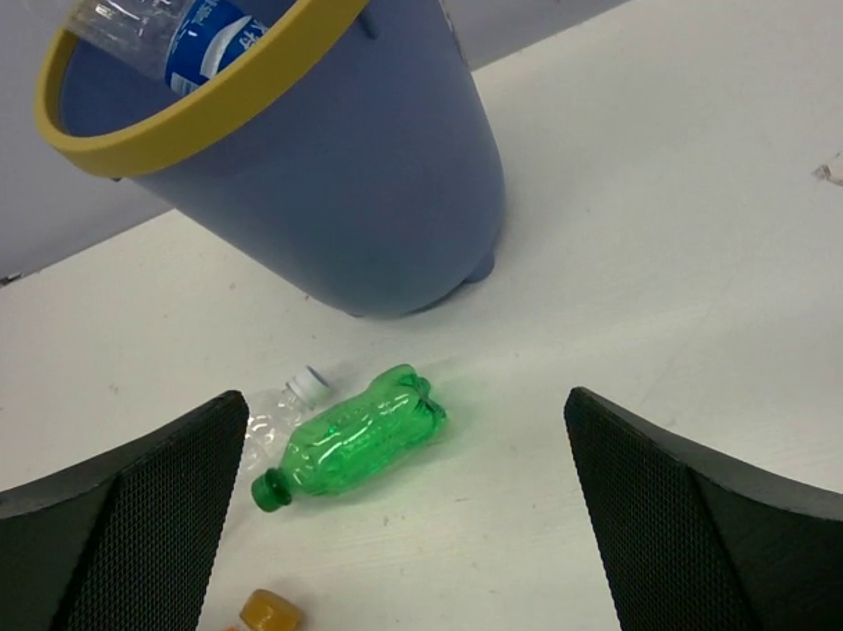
With the gripper as reference, the blue label sits to the left.
Measured at the fingertips, my distance to the orange bottle at (269,622) is 309 millimetres.
In the photo, the green bottle at (364,435) is found to the left of the gripper.
